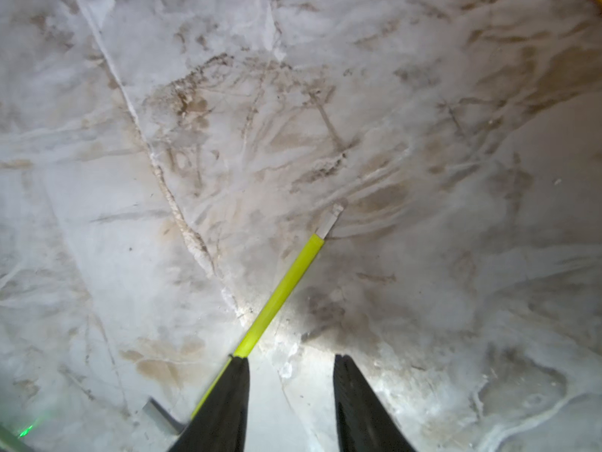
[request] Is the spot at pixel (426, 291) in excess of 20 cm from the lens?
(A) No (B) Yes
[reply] (A)
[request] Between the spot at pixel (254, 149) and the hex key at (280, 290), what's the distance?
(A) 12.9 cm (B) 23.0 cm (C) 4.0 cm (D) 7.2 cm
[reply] (D)
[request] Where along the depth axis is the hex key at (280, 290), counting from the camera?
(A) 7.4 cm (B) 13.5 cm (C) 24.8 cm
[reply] (B)
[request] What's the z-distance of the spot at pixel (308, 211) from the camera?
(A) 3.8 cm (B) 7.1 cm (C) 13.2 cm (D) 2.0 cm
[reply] (C)
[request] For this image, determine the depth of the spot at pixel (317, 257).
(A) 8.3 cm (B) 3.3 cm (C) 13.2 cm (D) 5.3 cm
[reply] (C)
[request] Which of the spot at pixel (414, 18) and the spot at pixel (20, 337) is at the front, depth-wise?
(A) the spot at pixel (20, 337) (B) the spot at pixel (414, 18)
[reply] (B)
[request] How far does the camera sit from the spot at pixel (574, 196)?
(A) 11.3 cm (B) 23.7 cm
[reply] (A)
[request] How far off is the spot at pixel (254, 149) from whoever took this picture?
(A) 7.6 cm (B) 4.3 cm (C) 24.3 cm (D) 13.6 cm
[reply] (D)
